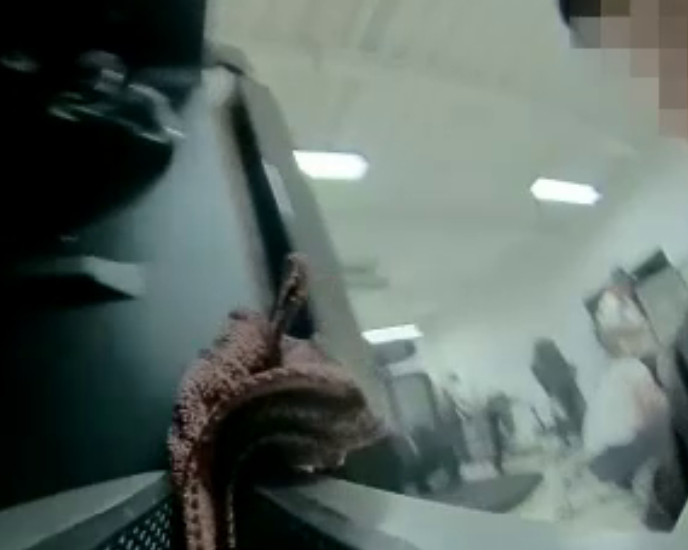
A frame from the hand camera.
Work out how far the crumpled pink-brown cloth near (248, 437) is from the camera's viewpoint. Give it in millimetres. 99 millimeters.
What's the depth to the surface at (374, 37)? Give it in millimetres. 2095 millimeters.
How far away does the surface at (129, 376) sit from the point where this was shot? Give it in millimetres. 116 millimeters.
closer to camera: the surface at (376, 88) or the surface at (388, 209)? The surface at (376, 88).
